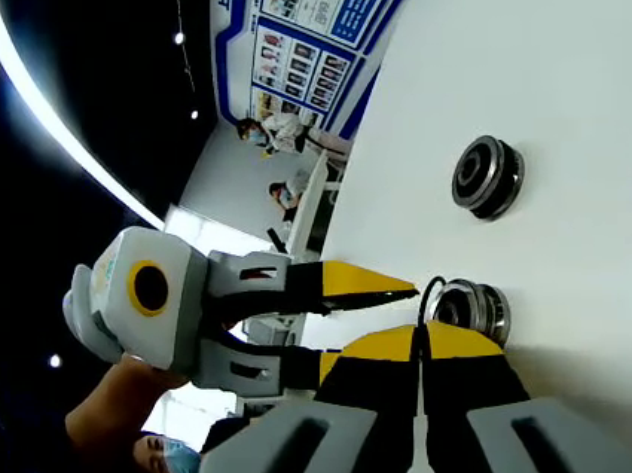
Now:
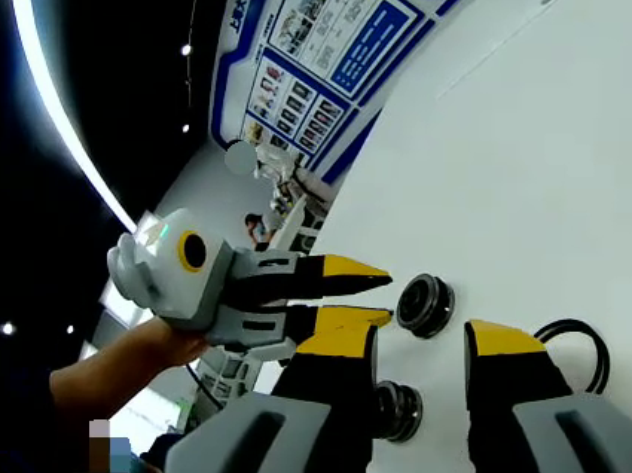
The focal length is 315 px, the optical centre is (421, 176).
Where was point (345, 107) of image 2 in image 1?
[351, 58]
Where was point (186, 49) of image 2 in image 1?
[179, 38]
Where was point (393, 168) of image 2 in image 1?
[413, 79]
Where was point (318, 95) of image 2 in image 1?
[322, 52]
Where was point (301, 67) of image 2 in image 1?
[299, 28]
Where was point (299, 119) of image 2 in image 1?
[307, 80]
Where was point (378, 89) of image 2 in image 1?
[381, 35]
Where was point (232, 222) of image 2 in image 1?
[257, 195]
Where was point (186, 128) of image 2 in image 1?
[195, 115]
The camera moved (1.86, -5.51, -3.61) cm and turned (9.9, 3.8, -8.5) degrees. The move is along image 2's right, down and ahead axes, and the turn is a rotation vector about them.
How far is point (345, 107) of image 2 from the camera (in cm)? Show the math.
In image 1: (351, 58)
Lens distortion: too large to triangulate
Estimated depth ~ 301.0 cm
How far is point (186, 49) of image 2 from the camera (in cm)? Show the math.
In image 1: (179, 38)
Lens distortion: too large to triangulate
Estimated depth ~ 218.7 cm
